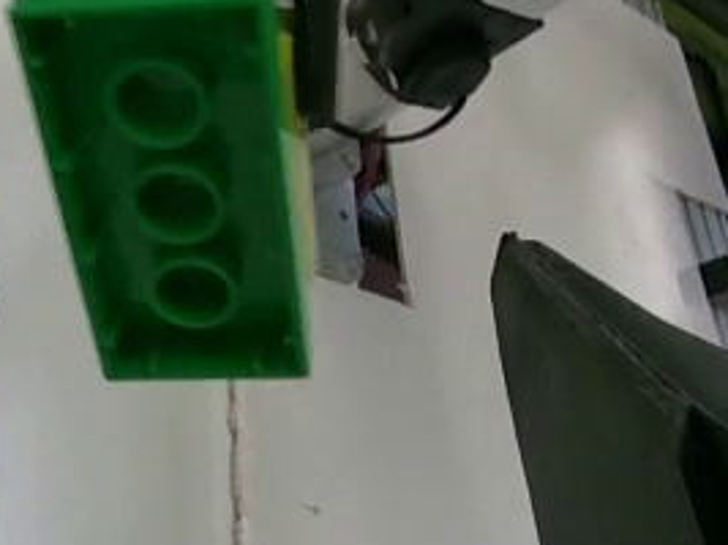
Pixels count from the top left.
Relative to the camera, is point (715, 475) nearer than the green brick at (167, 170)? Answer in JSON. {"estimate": true}
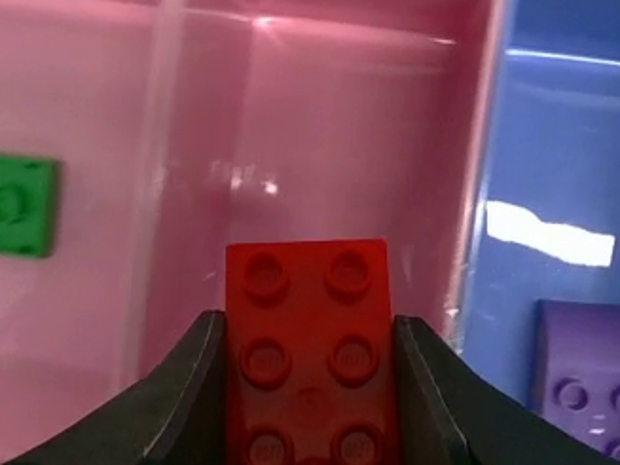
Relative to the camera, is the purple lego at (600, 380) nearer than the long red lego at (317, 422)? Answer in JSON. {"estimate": false}
